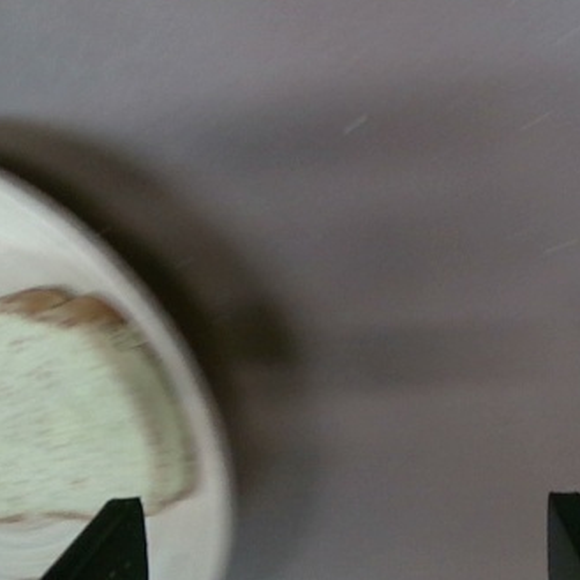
How far away does the slice at (53, 413) sit from the point where this was shot in cm? Round it. Digits only.

31

Which way, and how far, should the hand shift sideways to be centered on the slice at (53, 413) in cm? Round it.

left: 14

